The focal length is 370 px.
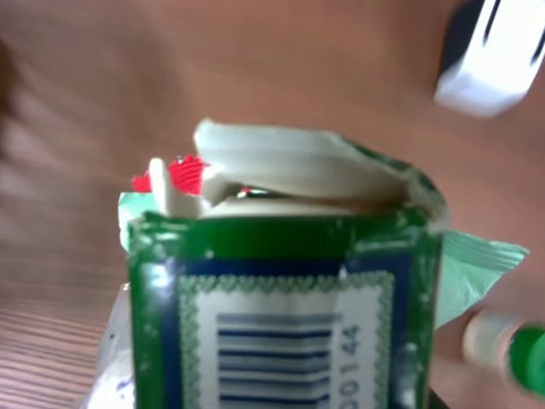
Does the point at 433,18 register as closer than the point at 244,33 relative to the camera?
No

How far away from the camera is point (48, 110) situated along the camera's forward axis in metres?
0.329

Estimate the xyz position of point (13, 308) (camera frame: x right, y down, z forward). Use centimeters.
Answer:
(-21.9, 8.8, 31.0)

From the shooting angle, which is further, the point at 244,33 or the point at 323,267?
the point at 244,33

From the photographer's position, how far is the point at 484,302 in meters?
0.422

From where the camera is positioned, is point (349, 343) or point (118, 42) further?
point (118, 42)

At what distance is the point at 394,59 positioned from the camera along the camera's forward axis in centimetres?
42.0

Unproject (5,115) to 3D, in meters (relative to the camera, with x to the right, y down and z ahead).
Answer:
(-0.233, -0.078, 0.320)

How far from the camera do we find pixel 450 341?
408mm

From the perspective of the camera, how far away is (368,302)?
5.6cm

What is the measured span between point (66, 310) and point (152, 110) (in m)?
0.195

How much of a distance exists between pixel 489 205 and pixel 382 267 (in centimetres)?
45.1

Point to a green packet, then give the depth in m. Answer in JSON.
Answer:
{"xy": [287, 255], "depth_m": 0.053}

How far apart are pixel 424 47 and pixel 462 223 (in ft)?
0.695

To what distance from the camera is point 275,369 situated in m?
0.055

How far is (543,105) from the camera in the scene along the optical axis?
46.8 centimetres

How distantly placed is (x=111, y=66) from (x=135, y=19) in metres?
0.053

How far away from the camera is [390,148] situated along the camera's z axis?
408 mm
